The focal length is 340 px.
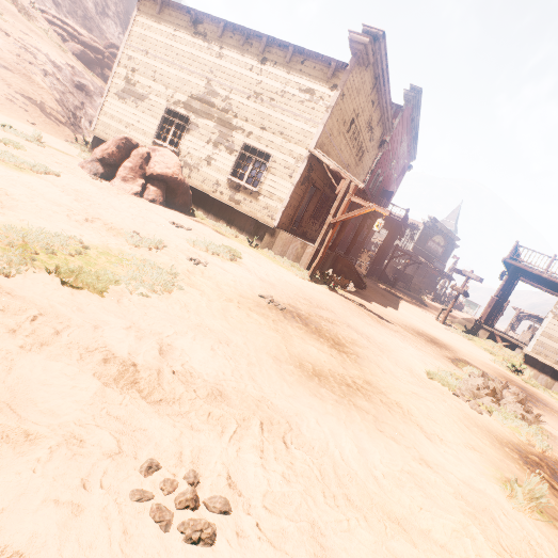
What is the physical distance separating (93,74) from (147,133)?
78.5 feet

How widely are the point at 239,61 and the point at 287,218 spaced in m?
6.33

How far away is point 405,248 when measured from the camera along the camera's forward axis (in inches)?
1581

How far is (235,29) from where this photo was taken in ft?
44.1

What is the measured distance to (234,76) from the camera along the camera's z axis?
13521 mm

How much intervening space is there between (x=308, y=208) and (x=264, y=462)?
1387cm

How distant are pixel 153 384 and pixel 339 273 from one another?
46.0ft

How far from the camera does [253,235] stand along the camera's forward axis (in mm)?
13491

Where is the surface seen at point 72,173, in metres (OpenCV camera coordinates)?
(-5.64, -2.90, 9.85)

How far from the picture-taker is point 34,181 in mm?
7156

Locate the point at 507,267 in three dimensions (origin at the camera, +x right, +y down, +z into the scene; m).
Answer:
(13.98, -0.71, 19.83)

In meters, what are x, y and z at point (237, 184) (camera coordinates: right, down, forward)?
(-1.57, -3.71, 13.53)

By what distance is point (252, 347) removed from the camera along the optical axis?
4.21 m

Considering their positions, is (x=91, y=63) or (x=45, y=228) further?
(x=91, y=63)

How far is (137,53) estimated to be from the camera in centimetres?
1515

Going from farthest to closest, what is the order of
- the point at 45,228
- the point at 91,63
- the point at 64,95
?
the point at 91,63 > the point at 64,95 > the point at 45,228

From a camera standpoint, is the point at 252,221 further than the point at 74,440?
Yes

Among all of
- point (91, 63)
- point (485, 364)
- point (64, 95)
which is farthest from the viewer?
point (91, 63)

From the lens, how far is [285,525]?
1.99 metres

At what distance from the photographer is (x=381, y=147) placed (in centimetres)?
2048

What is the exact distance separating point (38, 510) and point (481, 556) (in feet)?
9.50

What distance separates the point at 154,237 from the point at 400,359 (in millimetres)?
5545

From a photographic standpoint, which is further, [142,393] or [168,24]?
[168,24]
